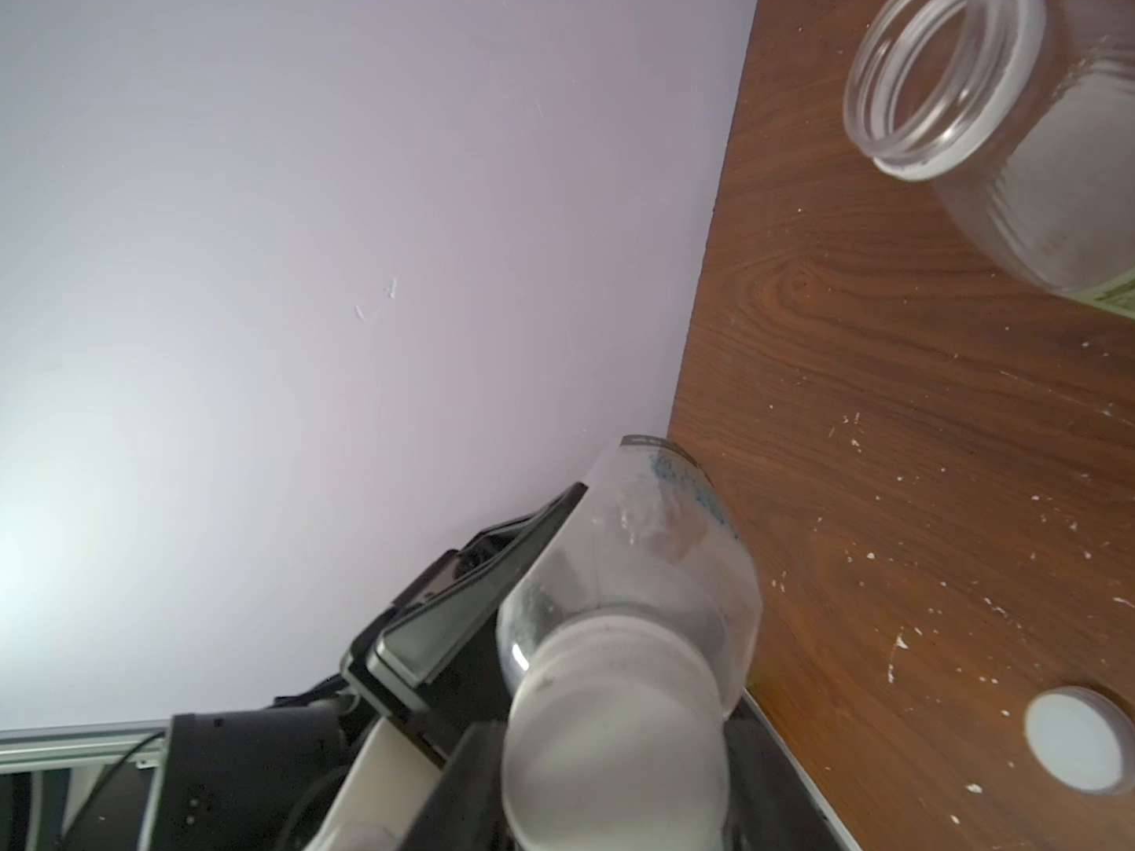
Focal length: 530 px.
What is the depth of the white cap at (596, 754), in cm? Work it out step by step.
Real size: about 3.5 cm
Edges: (503, 754), (725, 754)
Size in the image = 725 - 503 = 222 px
Distance from the camera = focal length * real size / size in the image = 530 * 3.5 / 222 = 8.4 cm
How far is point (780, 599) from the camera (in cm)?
44.2
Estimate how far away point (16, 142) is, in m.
0.430
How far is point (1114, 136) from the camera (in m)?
0.123
